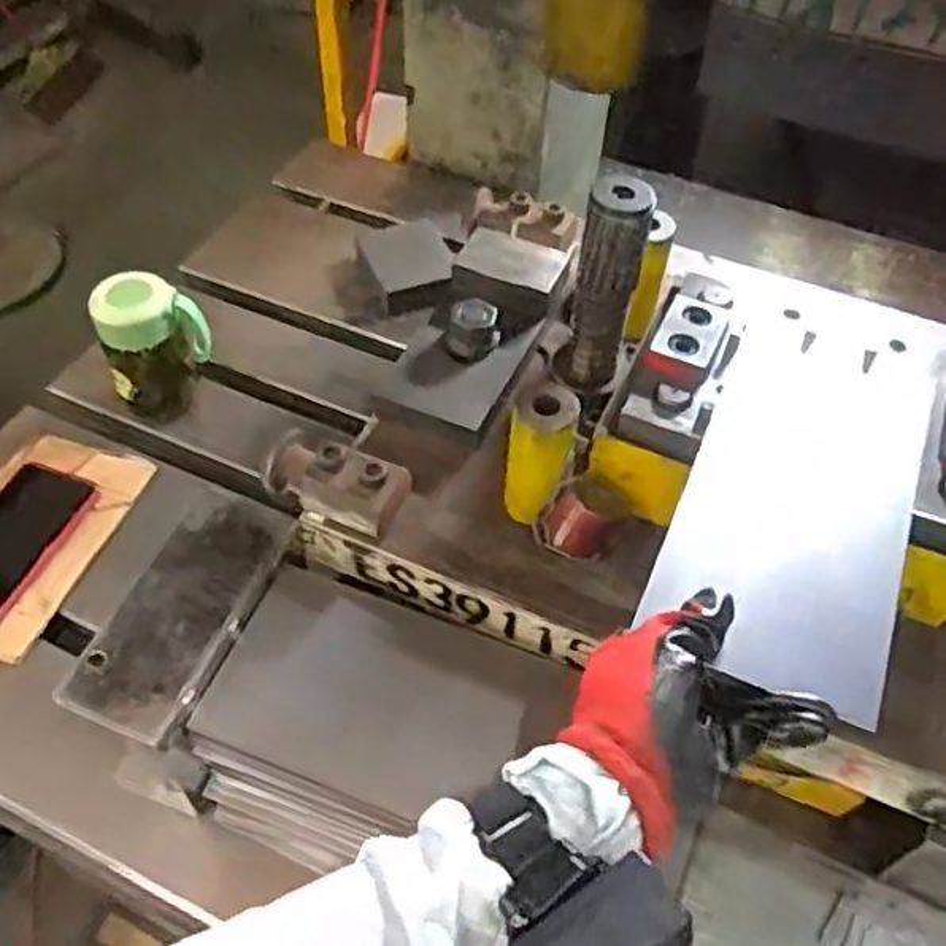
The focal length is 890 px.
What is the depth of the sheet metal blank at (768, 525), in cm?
50.7
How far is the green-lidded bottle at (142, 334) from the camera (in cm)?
77.3
